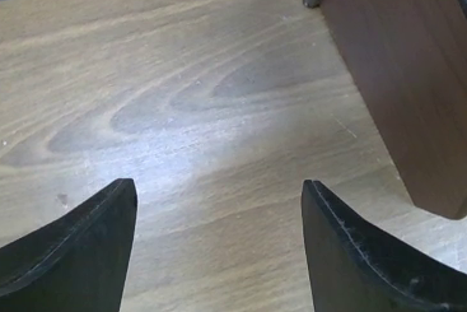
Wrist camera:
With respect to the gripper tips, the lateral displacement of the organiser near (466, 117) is 3.1in right.
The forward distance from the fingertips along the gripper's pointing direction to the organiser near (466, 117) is 1.0in.
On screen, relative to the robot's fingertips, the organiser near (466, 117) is higher.
